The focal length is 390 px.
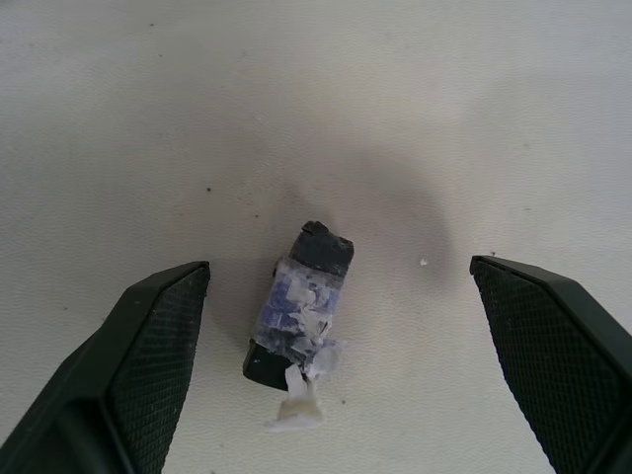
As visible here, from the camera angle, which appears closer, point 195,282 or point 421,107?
point 195,282

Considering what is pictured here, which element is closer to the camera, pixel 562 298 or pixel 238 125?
pixel 562 298

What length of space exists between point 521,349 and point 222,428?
71 mm

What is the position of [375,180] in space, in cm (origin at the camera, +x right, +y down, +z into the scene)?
(1.9, -1.5, 11.2)

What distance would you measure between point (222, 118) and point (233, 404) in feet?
0.24

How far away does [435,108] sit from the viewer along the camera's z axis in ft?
0.39

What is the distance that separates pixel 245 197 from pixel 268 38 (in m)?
0.05

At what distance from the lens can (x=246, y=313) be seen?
0.10 meters

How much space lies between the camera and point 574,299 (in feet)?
0.23

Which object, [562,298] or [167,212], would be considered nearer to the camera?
[562,298]

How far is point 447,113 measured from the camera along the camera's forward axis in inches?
4.64

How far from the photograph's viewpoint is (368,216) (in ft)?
0.36

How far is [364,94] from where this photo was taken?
0.377 ft

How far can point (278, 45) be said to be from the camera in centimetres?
11.2

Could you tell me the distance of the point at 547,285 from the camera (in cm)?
7.2

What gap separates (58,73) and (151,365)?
0.08 meters

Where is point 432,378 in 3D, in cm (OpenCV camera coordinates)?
(3.3, 4.0, 10.7)

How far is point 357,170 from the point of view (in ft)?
0.37

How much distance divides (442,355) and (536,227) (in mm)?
48

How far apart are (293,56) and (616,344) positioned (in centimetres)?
9.9

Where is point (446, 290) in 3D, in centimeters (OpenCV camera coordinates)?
(3.8, 1.6, 11.1)
